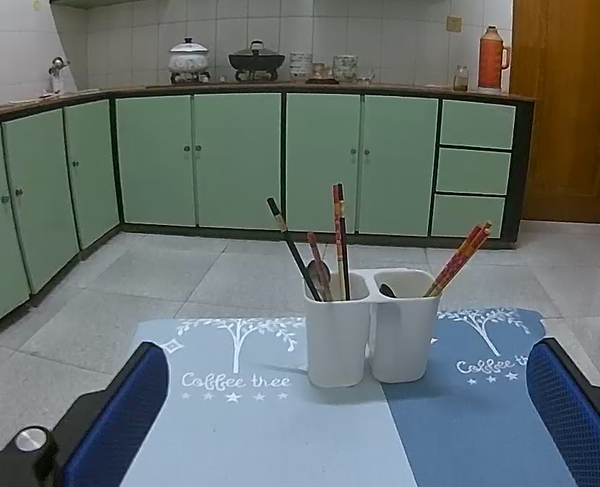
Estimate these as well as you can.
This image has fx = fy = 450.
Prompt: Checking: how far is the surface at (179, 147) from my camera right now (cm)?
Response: 217.7 centimetres

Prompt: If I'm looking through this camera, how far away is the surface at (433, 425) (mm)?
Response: 439 millimetres

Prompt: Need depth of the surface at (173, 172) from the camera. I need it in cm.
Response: 223.4 centimetres

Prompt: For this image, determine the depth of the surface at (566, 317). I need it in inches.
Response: 59.4 inches

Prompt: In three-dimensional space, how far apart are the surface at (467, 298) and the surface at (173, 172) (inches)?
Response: 61.0 inches

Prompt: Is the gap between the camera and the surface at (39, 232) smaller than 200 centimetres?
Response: Yes

